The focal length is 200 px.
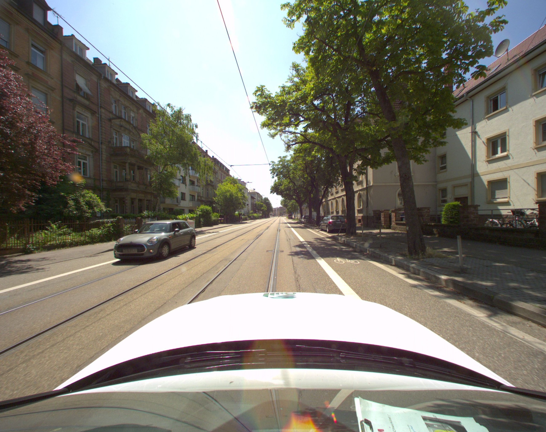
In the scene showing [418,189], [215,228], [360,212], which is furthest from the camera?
[215,228]

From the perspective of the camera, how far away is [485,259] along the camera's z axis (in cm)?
567

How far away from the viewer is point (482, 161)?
14.8 metres

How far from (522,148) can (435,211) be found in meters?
7.64

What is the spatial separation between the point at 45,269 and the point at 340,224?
16391 millimetres

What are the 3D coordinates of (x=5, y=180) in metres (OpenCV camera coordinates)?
(-9.61, -1.20, 7.24)

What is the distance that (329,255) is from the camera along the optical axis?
7.59 meters

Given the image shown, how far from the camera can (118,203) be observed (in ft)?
71.7

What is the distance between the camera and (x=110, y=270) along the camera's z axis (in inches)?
243

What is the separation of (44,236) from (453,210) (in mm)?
22686

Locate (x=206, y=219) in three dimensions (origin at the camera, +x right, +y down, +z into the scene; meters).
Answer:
(-10.79, 0.73, 31.56)

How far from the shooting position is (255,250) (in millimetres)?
9058

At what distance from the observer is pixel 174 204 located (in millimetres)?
32042

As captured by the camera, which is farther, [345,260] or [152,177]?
[152,177]

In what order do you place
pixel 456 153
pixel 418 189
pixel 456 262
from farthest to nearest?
pixel 418 189, pixel 456 153, pixel 456 262

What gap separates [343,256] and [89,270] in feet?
27.5

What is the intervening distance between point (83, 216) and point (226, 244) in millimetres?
10452

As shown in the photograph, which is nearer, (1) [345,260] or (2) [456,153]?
(1) [345,260]

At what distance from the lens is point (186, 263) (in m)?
6.78

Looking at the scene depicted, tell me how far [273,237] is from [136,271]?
9065 mm

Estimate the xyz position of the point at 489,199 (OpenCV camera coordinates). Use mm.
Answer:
(15051, -1092, 14463)

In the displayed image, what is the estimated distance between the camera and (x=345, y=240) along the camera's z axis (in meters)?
11.4

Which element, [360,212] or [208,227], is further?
[208,227]
